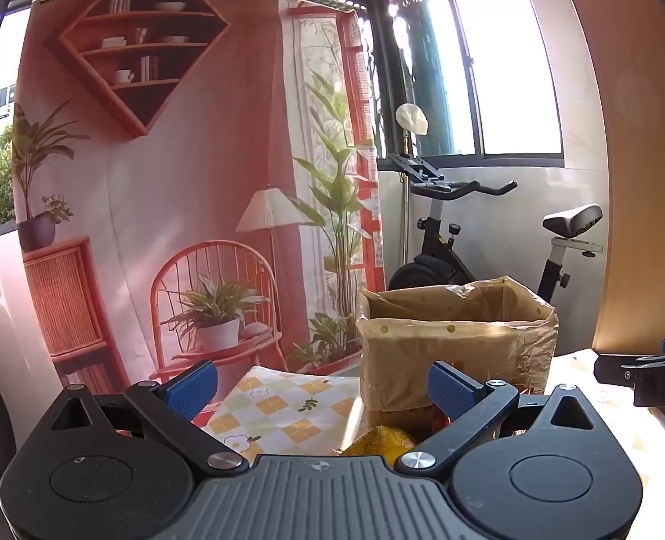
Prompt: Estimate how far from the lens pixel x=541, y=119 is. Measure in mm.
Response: 1178 mm

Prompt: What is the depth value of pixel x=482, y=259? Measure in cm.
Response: 149.6 cm

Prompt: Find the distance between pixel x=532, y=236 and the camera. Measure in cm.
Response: 124.9 cm

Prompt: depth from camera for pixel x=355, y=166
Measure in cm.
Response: 116.8 cm

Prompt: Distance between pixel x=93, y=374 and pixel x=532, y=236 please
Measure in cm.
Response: 168.3 cm

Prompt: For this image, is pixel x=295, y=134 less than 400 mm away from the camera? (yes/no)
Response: no

